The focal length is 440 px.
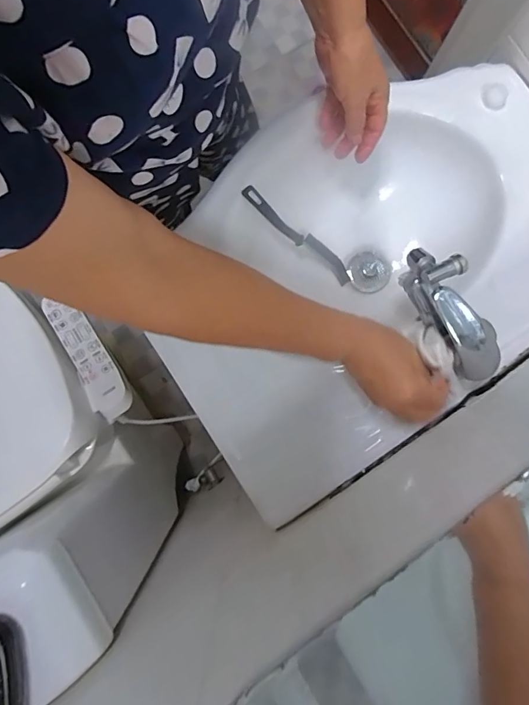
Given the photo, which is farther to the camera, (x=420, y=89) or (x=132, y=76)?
(x=420, y=89)

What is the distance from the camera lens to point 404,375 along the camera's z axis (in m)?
0.420

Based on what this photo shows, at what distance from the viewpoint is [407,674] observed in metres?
0.543

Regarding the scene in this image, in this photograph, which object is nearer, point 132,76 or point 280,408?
point 132,76

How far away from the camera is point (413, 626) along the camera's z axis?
1.810ft

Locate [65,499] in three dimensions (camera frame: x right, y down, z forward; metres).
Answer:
(-0.289, 0.203, 0.719)

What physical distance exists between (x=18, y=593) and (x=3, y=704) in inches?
3.43

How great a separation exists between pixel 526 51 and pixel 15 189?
0.614 m

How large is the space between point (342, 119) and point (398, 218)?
0.179 meters

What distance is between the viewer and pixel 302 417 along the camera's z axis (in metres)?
0.574

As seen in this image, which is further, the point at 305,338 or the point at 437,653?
the point at 437,653

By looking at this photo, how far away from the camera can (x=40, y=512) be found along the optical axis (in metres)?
0.687

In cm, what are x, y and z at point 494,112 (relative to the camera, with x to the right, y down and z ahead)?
(30.0, -31.5, 50.1)

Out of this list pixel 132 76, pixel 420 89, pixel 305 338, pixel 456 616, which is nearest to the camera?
pixel 132 76

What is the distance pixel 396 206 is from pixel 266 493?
419 mm

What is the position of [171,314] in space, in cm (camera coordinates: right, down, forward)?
(-6.5, -3.1, 31.8)

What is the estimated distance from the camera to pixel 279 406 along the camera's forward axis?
0.569 m

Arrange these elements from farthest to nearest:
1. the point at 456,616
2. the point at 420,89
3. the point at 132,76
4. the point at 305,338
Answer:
the point at 456,616 > the point at 420,89 > the point at 305,338 > the point at 132,76

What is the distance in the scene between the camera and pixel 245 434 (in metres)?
0.550

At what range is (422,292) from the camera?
1.521 feet

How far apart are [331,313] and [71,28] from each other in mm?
292

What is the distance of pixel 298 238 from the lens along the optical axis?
56.0 centimetres

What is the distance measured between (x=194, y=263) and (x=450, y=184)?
407mm
